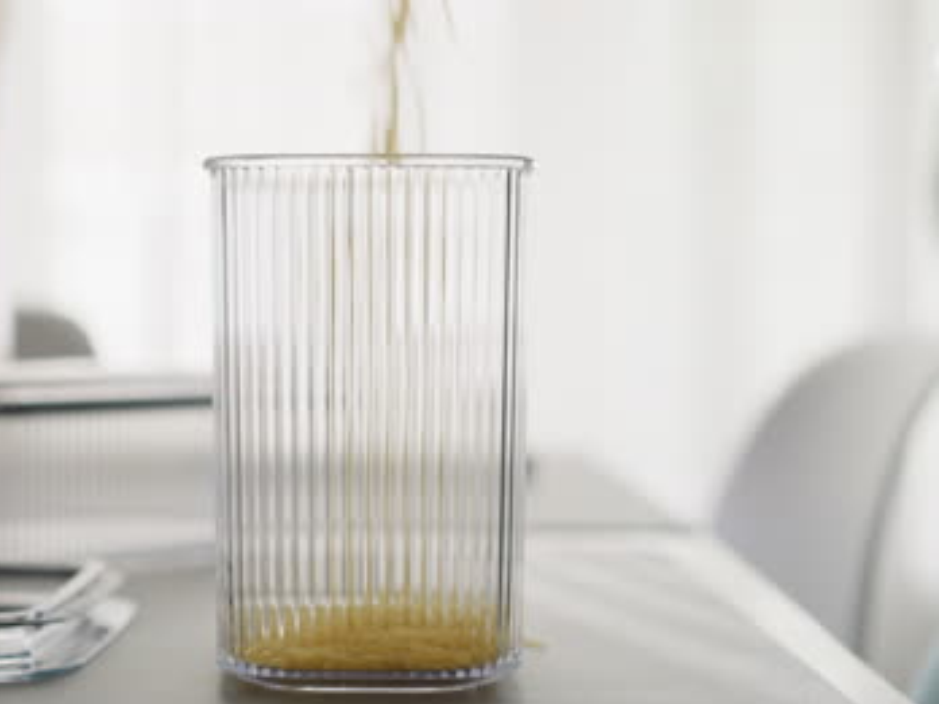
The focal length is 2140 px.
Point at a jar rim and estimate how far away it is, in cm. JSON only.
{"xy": [371, 160], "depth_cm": 67.3}
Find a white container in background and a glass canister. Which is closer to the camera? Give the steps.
White container in background: pixel (44, 462), depth ≈ 89.9 cm
Glass canister: pixel (371, 416), depth ≈ 68.0 cm
Comparison: 68.0 < 89.9
Answer: glass canister
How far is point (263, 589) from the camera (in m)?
0.685
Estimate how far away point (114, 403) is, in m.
0.913
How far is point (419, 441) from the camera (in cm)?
68.3
